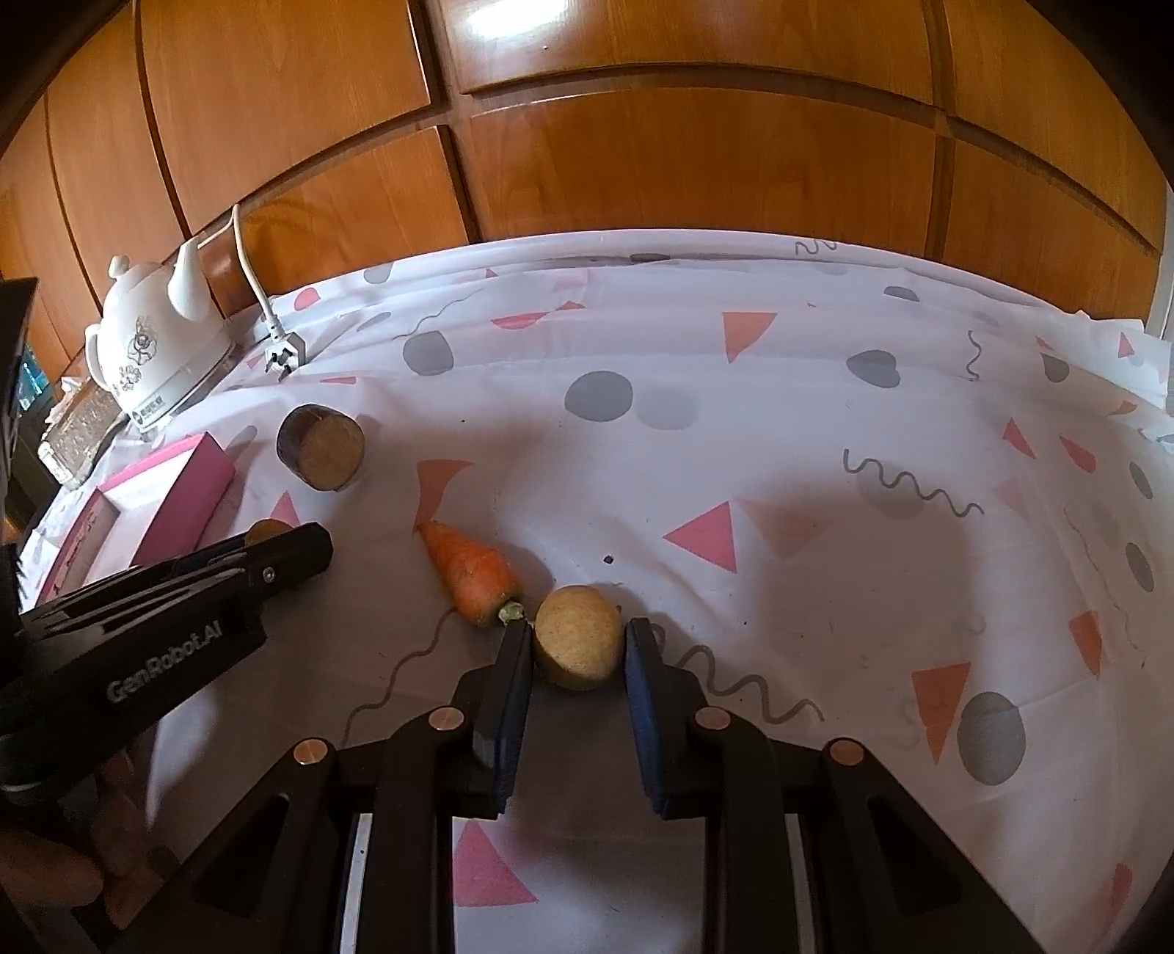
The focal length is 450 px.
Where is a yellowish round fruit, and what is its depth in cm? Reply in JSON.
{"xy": [577, 646], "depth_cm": 10.7}
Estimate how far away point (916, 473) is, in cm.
14.4
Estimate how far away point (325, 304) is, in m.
0.332
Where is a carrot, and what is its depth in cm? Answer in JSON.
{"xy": [470, 573], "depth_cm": 12.7}
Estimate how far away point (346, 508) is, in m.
0.173
